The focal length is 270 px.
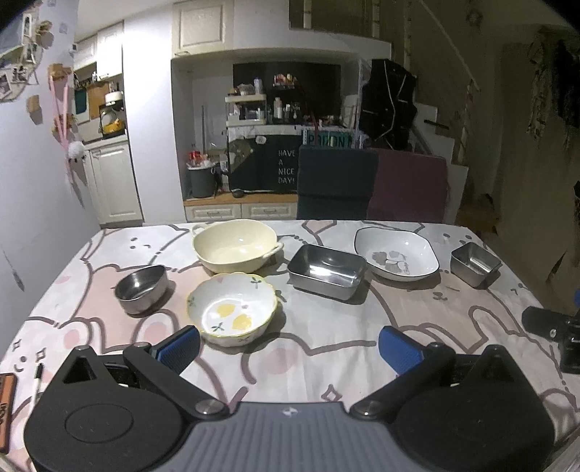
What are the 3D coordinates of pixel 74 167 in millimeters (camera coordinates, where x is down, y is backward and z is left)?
(-424, -845, 929)

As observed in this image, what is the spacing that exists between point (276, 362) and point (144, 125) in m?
2.206

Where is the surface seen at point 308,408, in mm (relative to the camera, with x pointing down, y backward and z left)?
(35, -59, -5)

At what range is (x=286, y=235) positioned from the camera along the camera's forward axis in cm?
68.2

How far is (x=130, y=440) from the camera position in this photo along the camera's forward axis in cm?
4.2

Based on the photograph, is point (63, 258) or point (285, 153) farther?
point (285, 153)

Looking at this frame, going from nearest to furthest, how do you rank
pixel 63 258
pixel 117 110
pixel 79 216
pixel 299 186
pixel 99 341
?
pixel 99 341, pixel 63 258, pixel 79 216, pixel 299 186, pixel 117 110

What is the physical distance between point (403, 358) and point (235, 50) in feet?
7.227

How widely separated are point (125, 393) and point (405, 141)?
236.1 cm

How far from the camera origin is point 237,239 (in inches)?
24.90

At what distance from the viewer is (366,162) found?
1208mm

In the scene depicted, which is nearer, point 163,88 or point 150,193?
point 163,88

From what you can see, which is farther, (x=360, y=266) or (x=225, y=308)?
(x=360, y=266)

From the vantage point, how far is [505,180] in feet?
7.296

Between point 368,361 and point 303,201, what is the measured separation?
3.595ft

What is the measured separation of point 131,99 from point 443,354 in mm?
2441

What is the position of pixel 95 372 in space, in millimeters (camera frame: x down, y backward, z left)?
(36, -68, 64)

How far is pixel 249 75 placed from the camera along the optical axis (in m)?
1.955

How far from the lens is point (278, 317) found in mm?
452

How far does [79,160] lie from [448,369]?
1.340 m

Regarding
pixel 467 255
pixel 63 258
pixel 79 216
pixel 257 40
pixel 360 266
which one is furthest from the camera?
pixel 257 40

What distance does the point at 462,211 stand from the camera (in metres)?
2.357

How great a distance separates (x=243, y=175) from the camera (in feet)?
7.201
